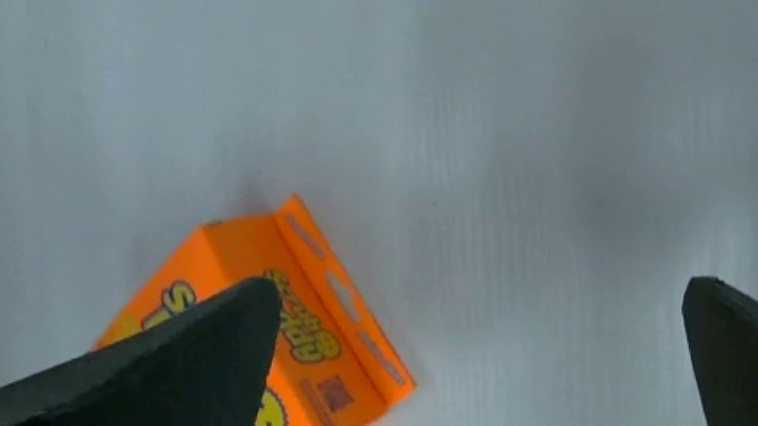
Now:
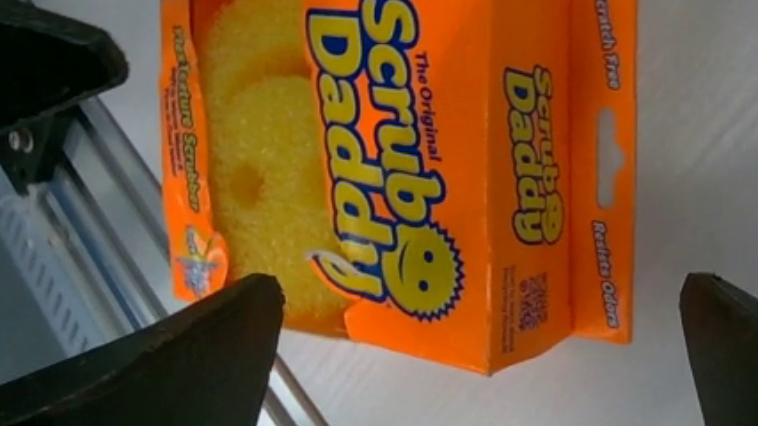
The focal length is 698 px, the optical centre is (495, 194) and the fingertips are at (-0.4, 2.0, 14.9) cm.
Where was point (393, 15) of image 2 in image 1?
[179, 293]
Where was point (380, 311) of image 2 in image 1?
out of view
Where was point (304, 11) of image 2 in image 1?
[139, 324]
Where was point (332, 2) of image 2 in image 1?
[149, 308]
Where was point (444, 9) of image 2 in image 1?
[198, 273]
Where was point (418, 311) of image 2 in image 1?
out of view
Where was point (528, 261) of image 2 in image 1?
[317, 372]
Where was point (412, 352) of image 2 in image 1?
out of view
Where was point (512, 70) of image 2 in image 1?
[247, 278]
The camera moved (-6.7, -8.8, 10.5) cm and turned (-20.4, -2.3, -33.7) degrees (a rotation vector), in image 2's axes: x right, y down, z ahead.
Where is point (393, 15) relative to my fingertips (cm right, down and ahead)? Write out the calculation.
Match in image 1: (179, 293)
Lens distortion: small
With the camera's turn undone = (179, 293) rotated by (20.4, 2.3, 33.7) degrees = (265, -139)
Shift in y = -139 - 15 = -154 px
Pixels from centre = -139 - 194 = -333 px
Depth = (focal length * move down - pixels from centre * move ahead) / shift = (698 * (-8.8) - (-333) * 10.5) / (-154) = (-6142.4 - (-3496.5)) / (-154) = -2645.9 / (-154) = 17.2 cm
Right of the camera = (x - centre x) * depth / focal length = (393 - 495) * 17.2 / 698 = -2.5 cm
Down from the camera = (y - centre y) * depth / focal length = (15 - 194) * 17.2 / 698 = -4.4 cm
Offset = (right, down, depth) - fingertips = (-2.5, -4.4, 17.2) - (-0.4, 2.0, 14.9) = (-2.1, -6.4, 2.3) cm
Would closing now pinch that exact spot? no
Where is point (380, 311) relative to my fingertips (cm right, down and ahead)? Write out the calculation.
Match in image 1: out of view, so can't triangulate
Depth by eye: about 18.3 cm
Right of the camera = (x - centre x) * depth / focal length = (380 - 495) * 18.3 / 698 = -3.0 cm
Down from the camera = (y - centre y) * depth / focal length = (311 - 194) * 18.3 / 698 = 3.1 cm
Offset = (right, down, depth) - fingertips = (-3.0, 3.1, 18.3) - (-0.4, 2.0, 14.9) = (-2.6, 1.1, 3.4) cm
Would closing now pinch that exact spot? no
